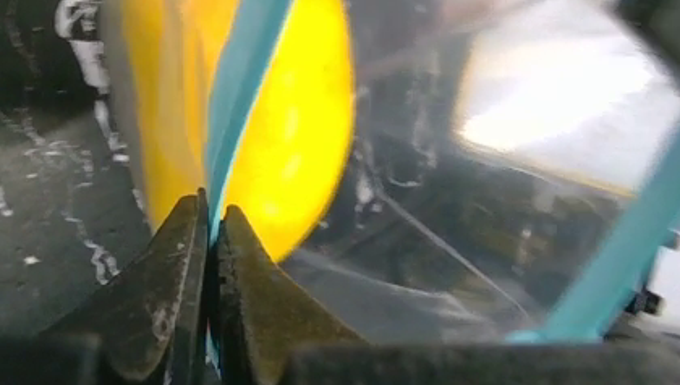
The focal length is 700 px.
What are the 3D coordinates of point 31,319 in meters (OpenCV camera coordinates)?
(-0.156, 0.065, 0.341)

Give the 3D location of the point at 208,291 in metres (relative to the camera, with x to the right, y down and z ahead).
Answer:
(-0.017, 0.013, 0.092)

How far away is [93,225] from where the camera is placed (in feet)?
1.175

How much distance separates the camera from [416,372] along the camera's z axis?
3.5cm

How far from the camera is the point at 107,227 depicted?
365mm

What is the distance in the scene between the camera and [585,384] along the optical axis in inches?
1.42

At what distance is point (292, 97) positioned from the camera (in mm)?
169

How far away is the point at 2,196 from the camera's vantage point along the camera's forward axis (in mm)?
318

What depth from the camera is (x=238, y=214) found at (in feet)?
0.413

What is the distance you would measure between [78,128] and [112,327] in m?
0.288

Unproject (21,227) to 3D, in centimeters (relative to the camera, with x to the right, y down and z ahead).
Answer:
(-15.7, 1.8, 32.9)

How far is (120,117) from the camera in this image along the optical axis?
1.176 feet

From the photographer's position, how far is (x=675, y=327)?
0.505 m
